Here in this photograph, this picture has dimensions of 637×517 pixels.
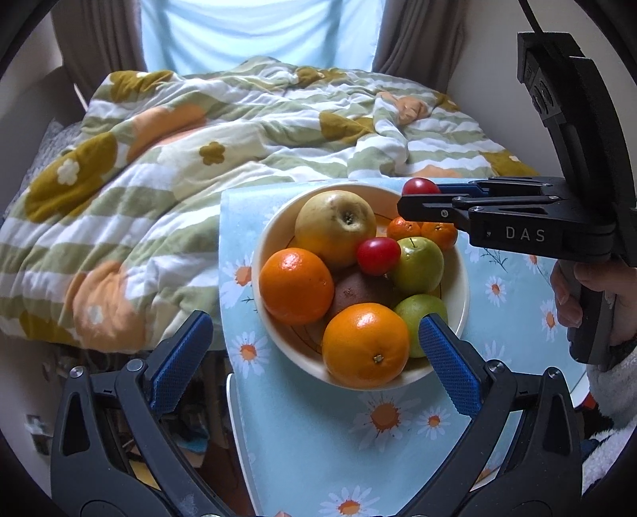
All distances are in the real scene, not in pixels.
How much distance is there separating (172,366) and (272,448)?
14.1cm

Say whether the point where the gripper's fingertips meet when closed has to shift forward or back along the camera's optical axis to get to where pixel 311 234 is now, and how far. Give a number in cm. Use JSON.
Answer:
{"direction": "forward", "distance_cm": 6.1}

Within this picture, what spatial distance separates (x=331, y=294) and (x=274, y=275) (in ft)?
0.145

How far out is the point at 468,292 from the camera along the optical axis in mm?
196

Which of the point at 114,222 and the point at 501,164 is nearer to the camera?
the point at 114,222

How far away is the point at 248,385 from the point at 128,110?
877 mm

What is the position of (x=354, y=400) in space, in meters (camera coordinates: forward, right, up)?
(0.174, 0.031, -0.131)

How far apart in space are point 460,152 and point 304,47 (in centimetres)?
101.0

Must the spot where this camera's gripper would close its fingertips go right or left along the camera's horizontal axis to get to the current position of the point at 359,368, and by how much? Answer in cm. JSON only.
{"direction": "right", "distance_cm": 2.5}

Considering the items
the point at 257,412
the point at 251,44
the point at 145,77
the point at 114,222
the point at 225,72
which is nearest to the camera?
the point at 257,412

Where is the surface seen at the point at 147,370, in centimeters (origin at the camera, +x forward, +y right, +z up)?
(6.3, -6.0, -4.5)

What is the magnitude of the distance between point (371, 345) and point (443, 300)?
0.128 metres

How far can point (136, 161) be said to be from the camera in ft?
1.570

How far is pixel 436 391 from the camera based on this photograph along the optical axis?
178 millimetres

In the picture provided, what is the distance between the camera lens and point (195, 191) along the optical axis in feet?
1.683

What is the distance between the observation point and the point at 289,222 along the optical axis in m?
0.227

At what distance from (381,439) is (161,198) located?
22.91 inches

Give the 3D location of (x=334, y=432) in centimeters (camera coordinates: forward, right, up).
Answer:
(15.7, 1.4, -15.5)

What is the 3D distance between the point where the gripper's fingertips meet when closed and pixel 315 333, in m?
0.076

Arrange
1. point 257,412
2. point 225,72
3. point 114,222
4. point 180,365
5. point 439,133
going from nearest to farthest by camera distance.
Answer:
point 180,365
point 257,412
point 114,222
point 439,133
point 225,72

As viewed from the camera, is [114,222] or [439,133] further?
[439,133]

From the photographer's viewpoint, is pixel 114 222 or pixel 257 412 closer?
pixel 257 412

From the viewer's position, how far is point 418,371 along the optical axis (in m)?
0.158

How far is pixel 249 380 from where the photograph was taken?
174 mm

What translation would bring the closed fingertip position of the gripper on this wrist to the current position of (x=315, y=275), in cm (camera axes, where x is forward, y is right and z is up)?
(3.8, -0.1, 1.3)

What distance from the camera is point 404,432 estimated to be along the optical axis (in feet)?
0.516

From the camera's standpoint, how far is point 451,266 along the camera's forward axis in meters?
0.220
